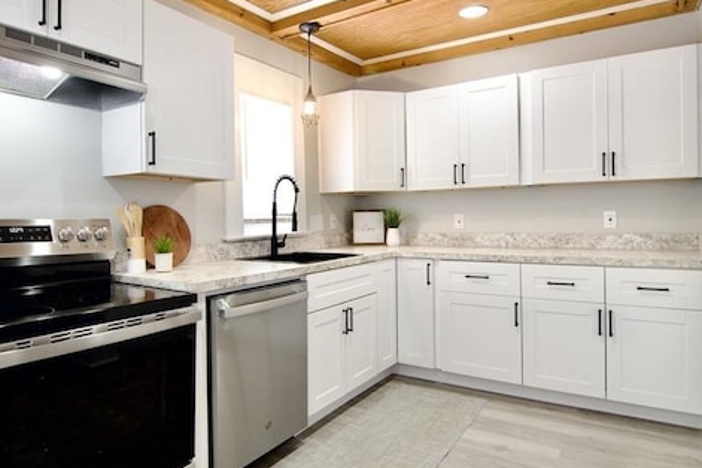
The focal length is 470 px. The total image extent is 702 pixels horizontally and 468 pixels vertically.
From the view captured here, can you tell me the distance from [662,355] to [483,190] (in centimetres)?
162

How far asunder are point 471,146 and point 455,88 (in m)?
0.46

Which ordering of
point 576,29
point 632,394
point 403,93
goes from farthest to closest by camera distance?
point 403,93
point 576,29
point 632,394

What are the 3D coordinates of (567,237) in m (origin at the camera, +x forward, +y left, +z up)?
(3.34, -1.55, -0.02)

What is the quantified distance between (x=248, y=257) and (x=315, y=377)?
952 mm

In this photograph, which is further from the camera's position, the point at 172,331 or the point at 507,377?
the point at 507,377

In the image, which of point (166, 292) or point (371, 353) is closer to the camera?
point (166, 292)

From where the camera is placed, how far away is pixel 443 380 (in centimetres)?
333

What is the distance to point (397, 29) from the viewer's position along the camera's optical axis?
10.9 ft

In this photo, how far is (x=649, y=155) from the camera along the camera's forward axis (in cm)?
284

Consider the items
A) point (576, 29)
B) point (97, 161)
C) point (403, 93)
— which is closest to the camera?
point (97, 161)

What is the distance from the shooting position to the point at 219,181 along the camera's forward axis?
271cm

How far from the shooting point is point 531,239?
11.4 feet

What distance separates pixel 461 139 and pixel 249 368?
227 centimetres

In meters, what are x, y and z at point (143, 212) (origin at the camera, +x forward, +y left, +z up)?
(2.43, 1.07, 0.11)

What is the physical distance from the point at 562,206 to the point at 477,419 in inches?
63.7

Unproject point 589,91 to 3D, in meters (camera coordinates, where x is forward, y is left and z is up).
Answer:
(2.98, -1.53, 0.92)

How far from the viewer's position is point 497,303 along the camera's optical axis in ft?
10.00

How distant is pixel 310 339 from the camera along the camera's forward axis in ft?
8.39

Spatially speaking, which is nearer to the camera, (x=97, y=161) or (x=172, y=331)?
(x=172, y=331)

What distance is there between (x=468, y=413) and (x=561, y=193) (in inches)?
66.0

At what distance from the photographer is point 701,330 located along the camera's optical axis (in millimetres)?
2495

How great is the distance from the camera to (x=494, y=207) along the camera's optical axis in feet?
11.9
